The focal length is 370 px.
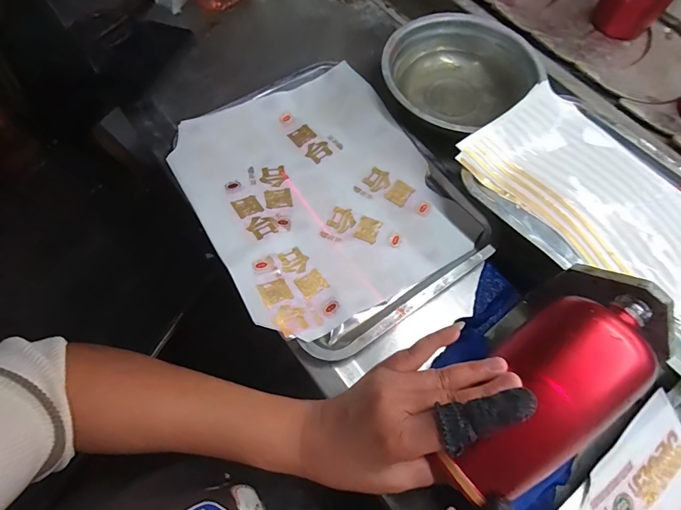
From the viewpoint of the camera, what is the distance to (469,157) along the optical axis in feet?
1.307

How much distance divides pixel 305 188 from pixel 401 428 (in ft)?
0.978

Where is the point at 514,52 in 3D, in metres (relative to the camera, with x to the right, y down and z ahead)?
(0.227, -0.264, 0.486)

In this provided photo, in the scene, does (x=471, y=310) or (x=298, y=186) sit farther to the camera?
(x=298, y=186)

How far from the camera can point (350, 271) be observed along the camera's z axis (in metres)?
0.409

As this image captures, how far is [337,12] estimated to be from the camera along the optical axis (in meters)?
0.595

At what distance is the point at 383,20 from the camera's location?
1.955 feet

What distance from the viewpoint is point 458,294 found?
1.342 ft

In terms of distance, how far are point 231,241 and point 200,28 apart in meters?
0.370

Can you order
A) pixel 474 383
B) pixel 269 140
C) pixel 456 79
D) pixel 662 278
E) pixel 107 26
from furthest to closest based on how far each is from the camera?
pixel 107 26 → pixel 456 79 → pixel 269 140 → pixel 662 278 → pixel 474 383

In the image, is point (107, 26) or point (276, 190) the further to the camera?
point (107, 26)

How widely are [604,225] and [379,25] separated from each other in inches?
17.50

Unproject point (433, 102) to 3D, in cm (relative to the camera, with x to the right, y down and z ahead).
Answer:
(12.8, -21.0, 51.4)

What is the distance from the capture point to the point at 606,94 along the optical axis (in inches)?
19.40

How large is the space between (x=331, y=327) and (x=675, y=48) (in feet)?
2.047

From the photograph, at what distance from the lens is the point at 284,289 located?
38.1cm

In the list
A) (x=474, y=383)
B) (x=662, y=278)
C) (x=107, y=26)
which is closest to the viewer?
(x=474, y=383)

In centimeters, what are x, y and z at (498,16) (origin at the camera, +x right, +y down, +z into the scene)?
(23.1, -34.9, 54.6)

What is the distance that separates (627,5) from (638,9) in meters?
0.015

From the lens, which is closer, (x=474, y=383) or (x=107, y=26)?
(x=474, y=383)

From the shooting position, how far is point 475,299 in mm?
403

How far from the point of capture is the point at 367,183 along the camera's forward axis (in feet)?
1.493

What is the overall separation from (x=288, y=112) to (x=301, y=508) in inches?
17.58
